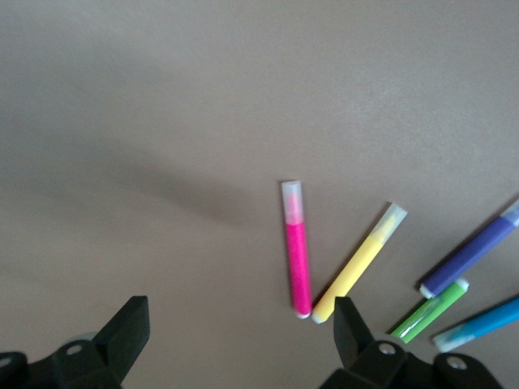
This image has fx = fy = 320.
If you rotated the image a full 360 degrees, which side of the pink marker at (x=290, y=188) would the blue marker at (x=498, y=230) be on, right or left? Right.
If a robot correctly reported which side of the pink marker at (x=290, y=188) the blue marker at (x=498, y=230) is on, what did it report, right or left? Right.
